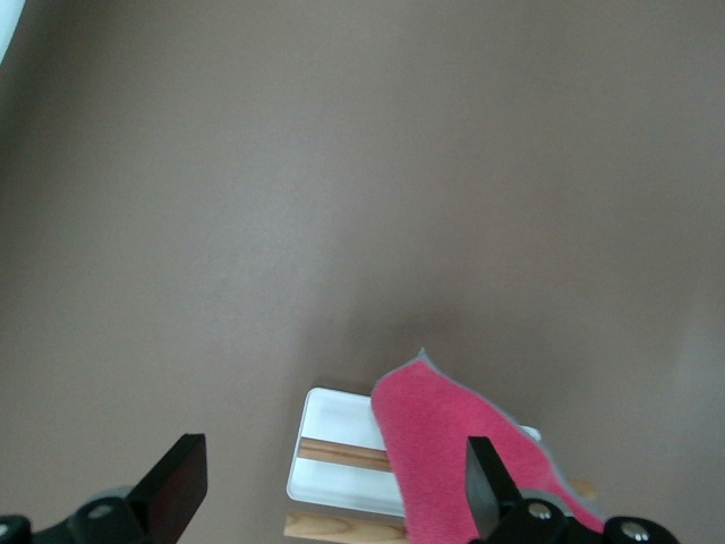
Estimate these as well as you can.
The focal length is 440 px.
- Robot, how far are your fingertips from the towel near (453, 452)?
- about 16 cm
